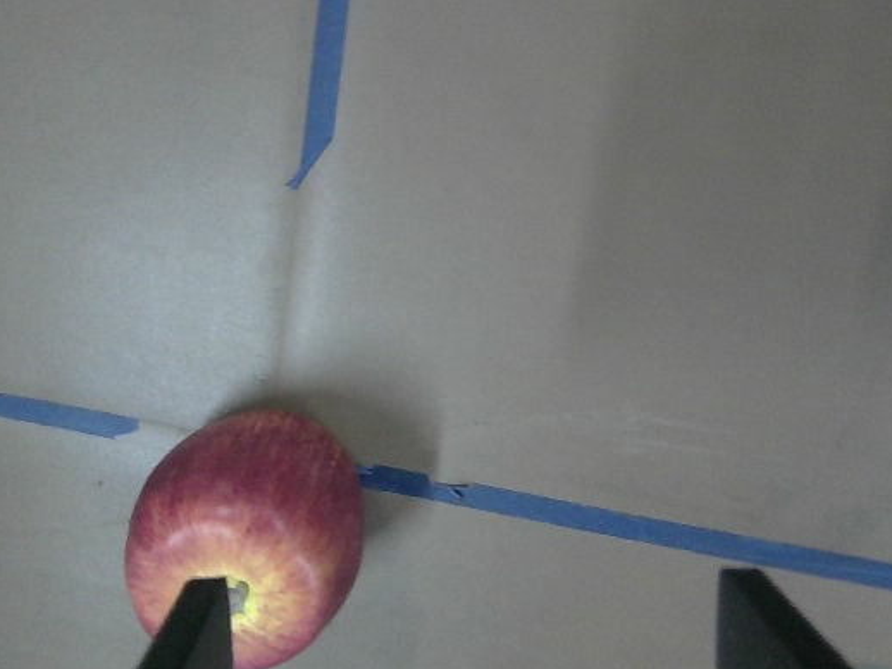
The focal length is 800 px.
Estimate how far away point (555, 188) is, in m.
0.261
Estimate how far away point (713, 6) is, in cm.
24.3
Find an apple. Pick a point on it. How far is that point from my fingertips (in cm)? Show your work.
Where the fingertips would meet: at (468, 590), depth ≈ 16.0 cm
Apple: at (252, 504), depth ≈ 23.8 cm
Forward = object depth − fingertip depth = 23.8 − 16.0 = 7.8 cm
Right of the fingertips ≈ -5.9 cm
Down from the fingertips ≈ 0.2 cm
Straight-line distance = √(forward² + right² + down²) = √(7.8² + (-5.9)² + 0.2²) = 9.8 cm
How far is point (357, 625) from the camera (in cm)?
30.7
